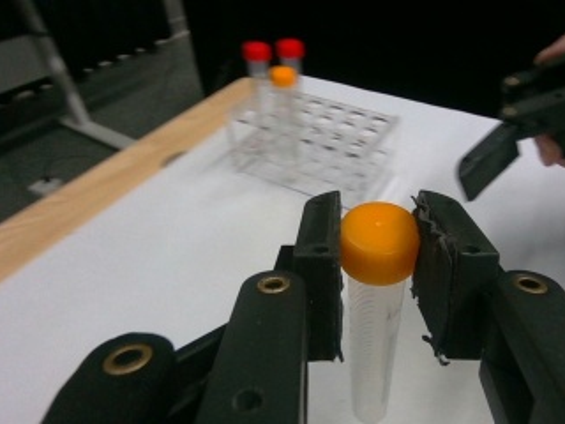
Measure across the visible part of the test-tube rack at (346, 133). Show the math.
Actual size ≈ 9.9 cm
Opposite edges: (298, 191), (322, 99)
Size in pixels = √((322 - 298)² + (191 - 99)²) = 95 px
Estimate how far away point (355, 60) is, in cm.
113.3
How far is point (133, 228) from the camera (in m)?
0.355
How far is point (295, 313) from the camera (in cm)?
6.3
